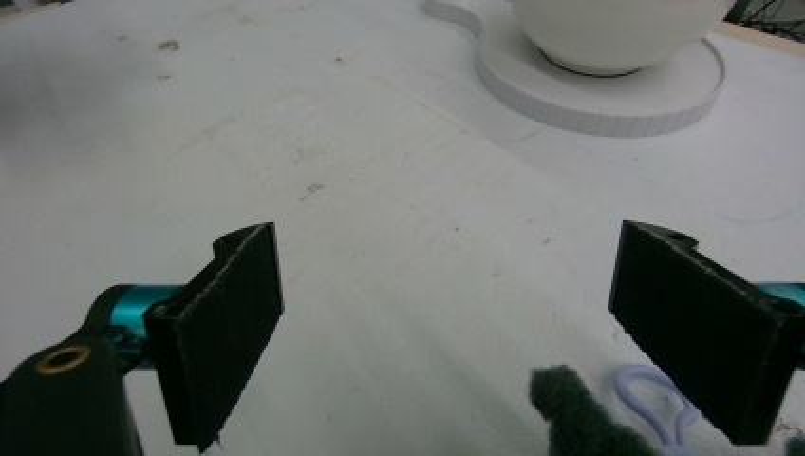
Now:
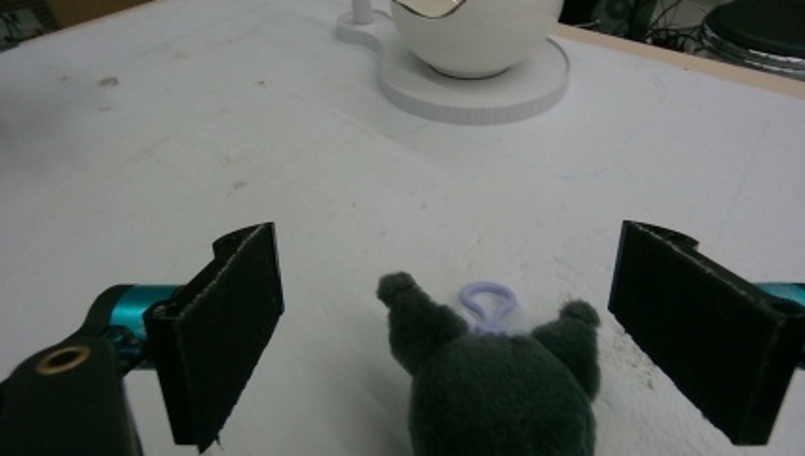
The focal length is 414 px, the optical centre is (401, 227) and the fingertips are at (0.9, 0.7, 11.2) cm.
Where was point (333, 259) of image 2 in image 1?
[434, 303]
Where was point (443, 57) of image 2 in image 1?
[564, 45]
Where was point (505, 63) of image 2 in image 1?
[643, 61]
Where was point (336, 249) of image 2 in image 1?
[438, 290]
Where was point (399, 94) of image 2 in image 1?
[507, 87]
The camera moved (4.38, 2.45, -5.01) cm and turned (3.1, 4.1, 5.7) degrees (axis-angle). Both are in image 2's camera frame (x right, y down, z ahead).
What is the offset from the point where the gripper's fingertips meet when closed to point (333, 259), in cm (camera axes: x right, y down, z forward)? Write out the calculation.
In image 1: (434, 303)
Lens distortion: small
Without the rotation = (434, 303) rotated by (-3.1, -4.1, -5.7) degrees = (413, 324)
Parallax in x = 413 - 333 = 80 px
Pixels from centre = 413 - 401 = 12 px
Depth = (focal length · move right - pixels from centre · move ahead) / parallax = (414 · 4.38 - 12 · (-5.01)) / 80 = (1813.32 - (-60.12)) / 80 = 1873.44 / 80 = 23.4 cm
Right of the camera = (x - centre x) · depth / focal length = (333 - 401) · 23.4 / 414 = -3.8 cm
Down from the camera = (y - centre y) · depth / focal length = (259 - 227) · 23.4 / 414 = 1.8 cm
Offset = (right, down, depth) - fingertips = (-3.8, 1.8, 23.4) - (0.9, 0.7, 11.2) = (-4.7, 1.1, 12.2) cm
Between the fingers? no
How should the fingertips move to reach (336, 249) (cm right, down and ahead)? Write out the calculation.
In image 1: (438, 290)
Lens distortion: small
Without the rotation = (438, 290) rotated by (-3.1, -4.1, -5.7) degrees = (416, 310)
Parallax in x = 416 - 336 = 80 px
Pixels from centre = 416 - 401 = 15 px
Depth = (focal length · move right - pixels from centre · move ahead) / parallax = (414 · 4.38 - 15 · (-5.01)) / 80 = (1813.32 - (-75.15)) / 80 = 1888.47 / 80 = 23.6 cm
Right of the camera = (x - centre x) · depth / focal length = (336 - 401) · 23.6 / 414 = -3.7 cm
Down from the camera = (y - centre y) · depth / focal length = (249 - 227) · 23.6 / 414 = 1.3 cm
Offset = (right, down, depth) - fingertips = (-3.7, 1.3, 23.6) - (0.9, 0.7, 11.2) = (-4.6, 0.6, 12.4) cm
Between the fingers? no
